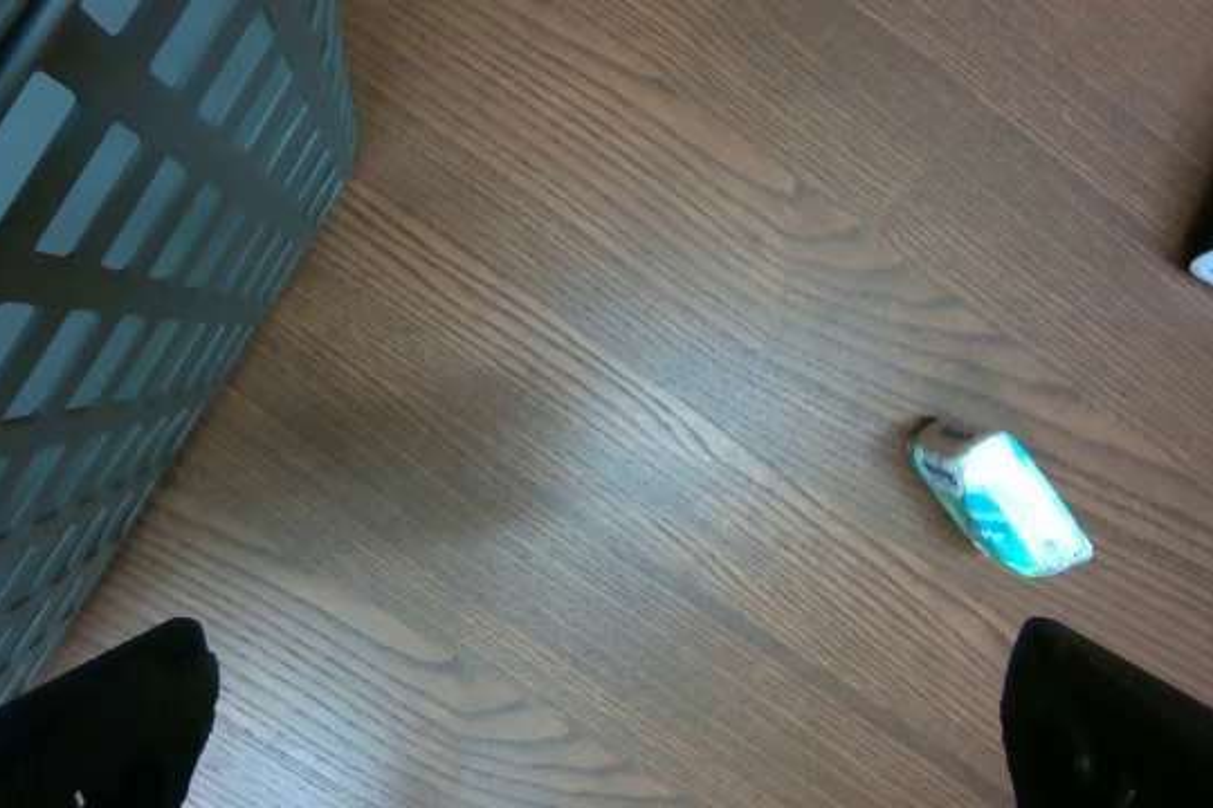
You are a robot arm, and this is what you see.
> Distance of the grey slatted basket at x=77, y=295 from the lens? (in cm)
14.2 cm.
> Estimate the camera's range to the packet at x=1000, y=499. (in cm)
31.6 cm.
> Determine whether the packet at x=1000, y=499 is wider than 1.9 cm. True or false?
True.
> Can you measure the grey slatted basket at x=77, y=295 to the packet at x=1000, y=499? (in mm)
339 mm.
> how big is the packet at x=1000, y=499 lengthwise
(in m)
0.088 m.
